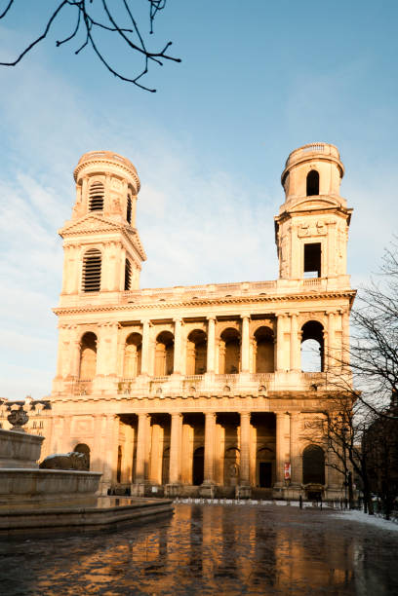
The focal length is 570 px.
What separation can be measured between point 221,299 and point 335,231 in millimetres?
10858

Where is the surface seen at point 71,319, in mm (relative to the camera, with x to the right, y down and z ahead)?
(-11338, 1955, 50719)

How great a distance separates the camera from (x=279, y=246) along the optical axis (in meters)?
50.8

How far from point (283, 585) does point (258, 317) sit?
3908 centimetres

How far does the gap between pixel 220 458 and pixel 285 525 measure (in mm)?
26776

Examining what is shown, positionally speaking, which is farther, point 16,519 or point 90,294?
point 90,294

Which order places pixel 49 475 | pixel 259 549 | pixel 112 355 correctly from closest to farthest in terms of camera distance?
pixel 259 549 < pixel 49 475 < pixel 112 355

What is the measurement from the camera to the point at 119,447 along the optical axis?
49312mm

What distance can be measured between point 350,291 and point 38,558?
122 feet

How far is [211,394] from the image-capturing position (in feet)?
146

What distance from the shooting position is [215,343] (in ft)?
156

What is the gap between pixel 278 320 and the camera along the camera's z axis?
4556 centimetres

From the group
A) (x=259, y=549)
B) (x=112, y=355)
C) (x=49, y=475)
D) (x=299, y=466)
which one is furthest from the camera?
(x=112, y=355)

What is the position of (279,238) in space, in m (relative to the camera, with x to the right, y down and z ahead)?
(7.10, -5.29, 50.25)

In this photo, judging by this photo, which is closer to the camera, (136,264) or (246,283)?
(246,283)

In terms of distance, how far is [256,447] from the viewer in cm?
4631

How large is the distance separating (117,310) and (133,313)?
1438mm

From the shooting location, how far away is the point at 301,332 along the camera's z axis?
150 ft

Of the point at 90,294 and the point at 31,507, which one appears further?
the point at 90,294

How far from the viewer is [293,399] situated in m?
42.8

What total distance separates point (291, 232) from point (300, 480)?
19937 millimetres

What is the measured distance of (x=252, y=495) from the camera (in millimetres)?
42656

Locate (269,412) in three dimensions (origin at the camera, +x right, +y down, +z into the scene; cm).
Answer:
(541, 876, 4353)
